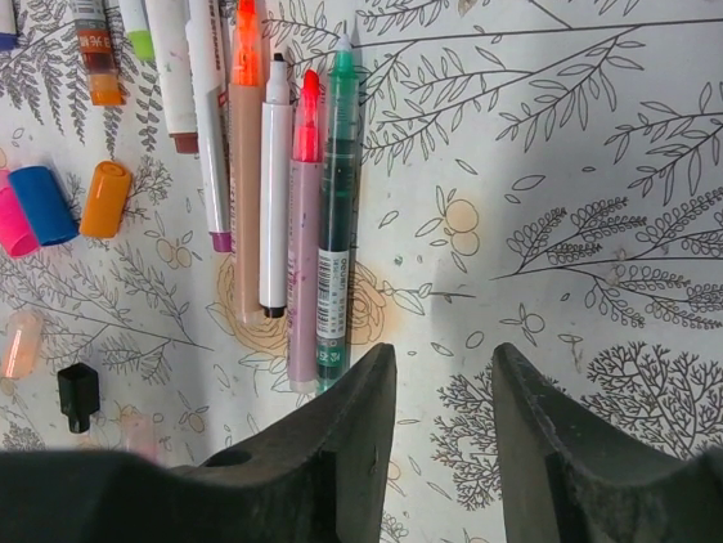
How far into the scene is the blue cap at column 44, row 203, counting from the camera? -> roughly 22.7cm
Which one is deeper in the image, the dark green pen at column 338, row 171 or the black cap at column 77, row 377? -> the black cap
How far does the black cap at column 77, row 377 sit from the blue cap at column 44, row 203? -> roughly 8.2cm
Let me know the length of the blue cap at column 44, row 203. -> roughly 3.3cm
What is the depth value of the orange cap at column 108, row 193? -> roughly 21.1cm
